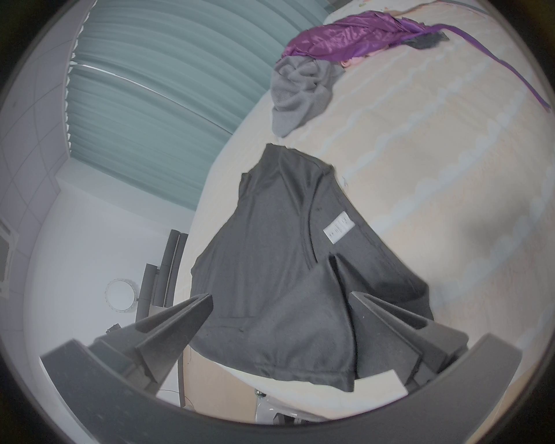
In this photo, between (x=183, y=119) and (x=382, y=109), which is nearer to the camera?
(x=382, y=109)

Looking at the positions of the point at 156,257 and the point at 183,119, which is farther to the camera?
the point at 156,257

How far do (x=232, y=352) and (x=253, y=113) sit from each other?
1156 mm

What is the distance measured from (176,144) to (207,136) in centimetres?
43.2

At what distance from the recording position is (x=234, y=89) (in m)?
1.08

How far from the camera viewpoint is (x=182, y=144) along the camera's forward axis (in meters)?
1.48

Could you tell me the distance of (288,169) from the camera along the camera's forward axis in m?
0.23

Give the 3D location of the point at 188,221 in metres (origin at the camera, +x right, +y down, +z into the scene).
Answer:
(-1.549, 0.008, 2.364)

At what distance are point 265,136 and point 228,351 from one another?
55.7 centimetres

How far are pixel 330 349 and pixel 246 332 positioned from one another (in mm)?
136

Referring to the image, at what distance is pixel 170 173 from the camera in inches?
70.00

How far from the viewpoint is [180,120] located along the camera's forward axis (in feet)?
4.06

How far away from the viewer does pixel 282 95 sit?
264 mm

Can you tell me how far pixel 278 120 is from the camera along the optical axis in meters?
0.31

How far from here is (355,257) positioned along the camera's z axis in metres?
0.12

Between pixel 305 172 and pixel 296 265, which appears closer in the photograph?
pixel 296 265

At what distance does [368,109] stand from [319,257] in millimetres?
220

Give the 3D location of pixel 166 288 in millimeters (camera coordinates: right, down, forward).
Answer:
(-1553, 949, 1699)

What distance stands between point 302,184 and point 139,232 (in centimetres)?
260.2

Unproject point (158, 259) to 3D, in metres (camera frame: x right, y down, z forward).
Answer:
(-1.774, 0.566, 1.830)

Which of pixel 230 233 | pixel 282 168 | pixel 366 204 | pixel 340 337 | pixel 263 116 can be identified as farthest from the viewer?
pixel 263 116

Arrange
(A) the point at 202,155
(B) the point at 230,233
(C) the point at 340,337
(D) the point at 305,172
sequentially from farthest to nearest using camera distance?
(A) the point at 202,155, (B) the point at 230,233, (D) the point at 305,172, (C) the point at 340,337

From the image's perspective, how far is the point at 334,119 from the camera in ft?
0.71
